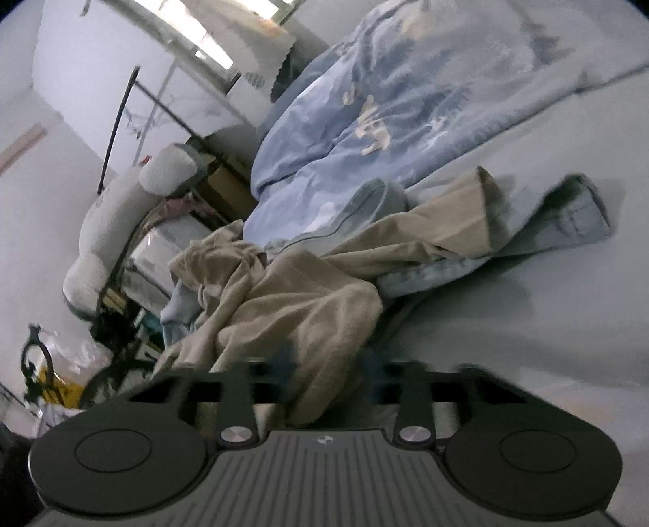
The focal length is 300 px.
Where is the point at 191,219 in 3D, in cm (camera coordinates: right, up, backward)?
(-50.7, 21.3, -107.0)

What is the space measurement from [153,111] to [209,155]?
52.5cm

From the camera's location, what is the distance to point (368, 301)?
171 mm

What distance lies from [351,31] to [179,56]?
0.818 meters

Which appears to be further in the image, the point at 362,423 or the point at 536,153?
the point at 536,153

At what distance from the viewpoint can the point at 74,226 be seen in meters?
1.439

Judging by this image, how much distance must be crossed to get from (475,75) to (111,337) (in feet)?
5.789

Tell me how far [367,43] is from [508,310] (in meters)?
0.680

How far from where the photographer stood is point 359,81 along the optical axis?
0.575 m

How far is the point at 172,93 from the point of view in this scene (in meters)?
1.183

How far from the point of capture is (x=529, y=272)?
0.165 metres

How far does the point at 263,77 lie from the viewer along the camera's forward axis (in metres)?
0.932

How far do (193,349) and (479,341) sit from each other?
0.651 ft

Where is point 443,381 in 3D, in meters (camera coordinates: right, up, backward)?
(0.035, -0.031, -0.080)

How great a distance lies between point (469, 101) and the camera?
35.7 cm

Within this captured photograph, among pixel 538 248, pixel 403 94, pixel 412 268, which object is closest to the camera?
pixel 538 248

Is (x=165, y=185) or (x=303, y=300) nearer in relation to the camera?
(x=303, y=300)

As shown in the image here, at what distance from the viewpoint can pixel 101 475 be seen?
3.5cm

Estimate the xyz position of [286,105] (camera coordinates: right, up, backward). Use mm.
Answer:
(-134, 603, -958)

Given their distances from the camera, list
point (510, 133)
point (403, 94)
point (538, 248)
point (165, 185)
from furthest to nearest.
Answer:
point (165, 185)
point (403, 94)
point (510, 133)
point (538, 248)

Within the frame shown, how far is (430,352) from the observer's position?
190 millimetres

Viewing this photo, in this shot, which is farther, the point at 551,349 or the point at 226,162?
the point at 226,162

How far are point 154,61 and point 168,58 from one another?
10.0cm
